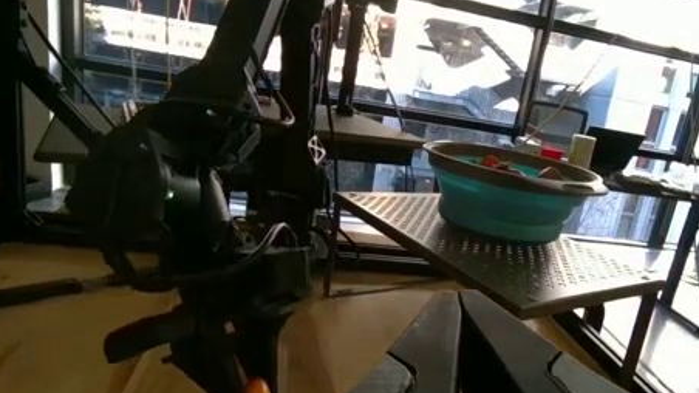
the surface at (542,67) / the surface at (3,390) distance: 3614 mm
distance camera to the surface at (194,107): 419 mm
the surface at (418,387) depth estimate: 62 mm
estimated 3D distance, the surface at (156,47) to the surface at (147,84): 242 mm
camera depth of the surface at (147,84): 3441 mm
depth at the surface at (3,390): 420 mm
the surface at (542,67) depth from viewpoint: 3458 mm
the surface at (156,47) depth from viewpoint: 3397 mm
